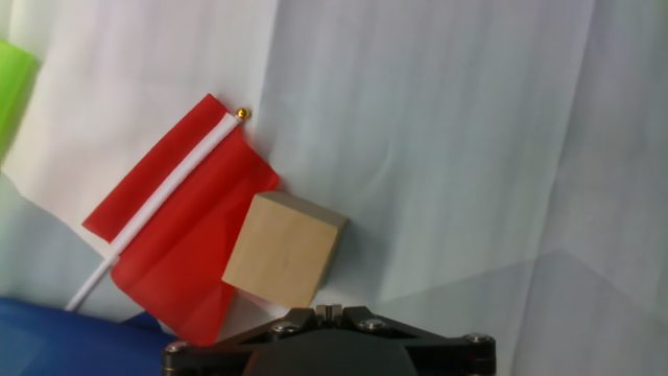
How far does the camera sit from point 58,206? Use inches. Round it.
14 inches

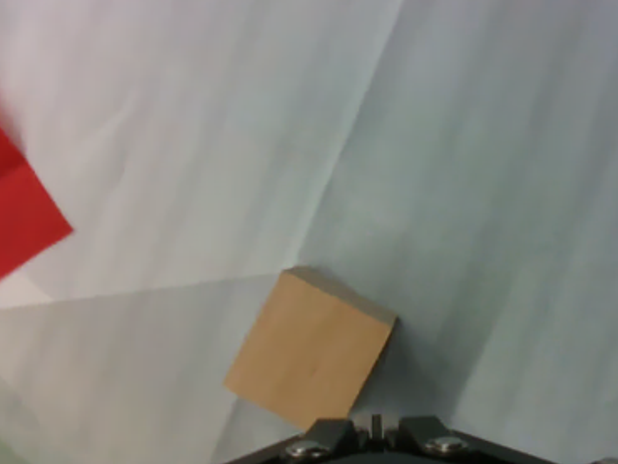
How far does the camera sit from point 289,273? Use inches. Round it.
14 inches

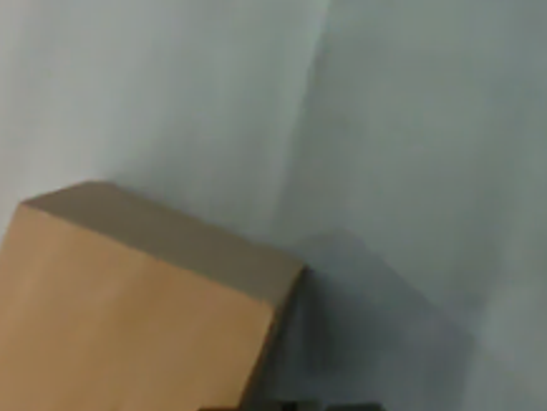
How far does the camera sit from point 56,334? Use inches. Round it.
9 inches

